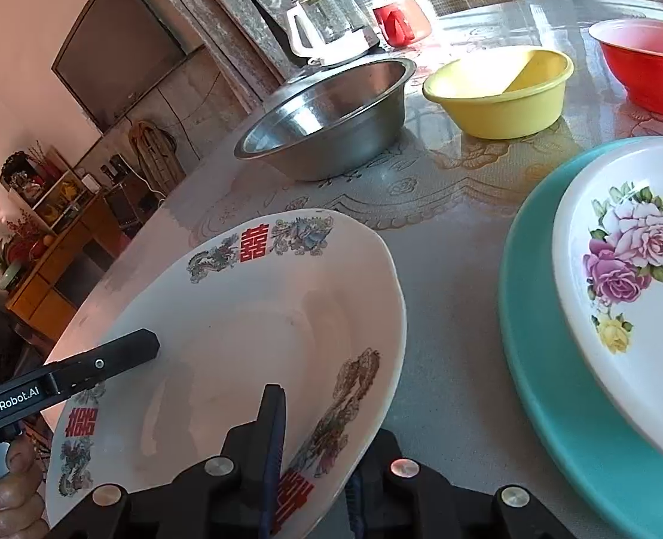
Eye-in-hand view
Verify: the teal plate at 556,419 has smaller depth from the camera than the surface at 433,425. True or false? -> true
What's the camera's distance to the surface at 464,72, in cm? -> ~26.2cm
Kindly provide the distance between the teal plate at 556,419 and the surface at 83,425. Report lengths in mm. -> ~218mm
